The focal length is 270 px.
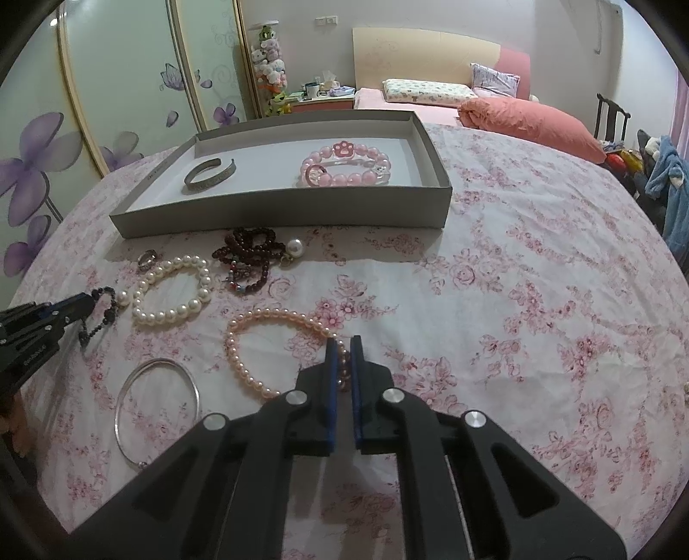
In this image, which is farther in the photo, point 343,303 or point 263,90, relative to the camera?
point 263,90

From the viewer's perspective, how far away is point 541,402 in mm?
96

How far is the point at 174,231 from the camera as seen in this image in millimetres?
202

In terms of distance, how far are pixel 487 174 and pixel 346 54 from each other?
2.08 meters

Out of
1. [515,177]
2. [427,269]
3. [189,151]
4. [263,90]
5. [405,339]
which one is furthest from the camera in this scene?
[263,90]

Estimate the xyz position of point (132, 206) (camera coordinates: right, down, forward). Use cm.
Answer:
(-24.3, -8.6, 22.4)

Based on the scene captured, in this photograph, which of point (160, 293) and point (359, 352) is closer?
point (359, 352)

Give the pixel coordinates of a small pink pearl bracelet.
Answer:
[258,344]

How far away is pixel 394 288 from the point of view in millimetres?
150

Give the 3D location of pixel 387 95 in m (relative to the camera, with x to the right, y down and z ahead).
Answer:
(0.288, -1.204, 1.395)

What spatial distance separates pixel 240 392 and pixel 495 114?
1209 millimetres

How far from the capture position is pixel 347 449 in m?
0.10

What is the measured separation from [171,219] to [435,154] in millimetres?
234

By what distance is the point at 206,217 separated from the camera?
0.19 meters

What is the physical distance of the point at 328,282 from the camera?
15.7 cm

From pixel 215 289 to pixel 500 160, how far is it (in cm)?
33.0

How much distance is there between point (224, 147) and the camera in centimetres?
32.2

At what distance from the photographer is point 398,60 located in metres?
1.45
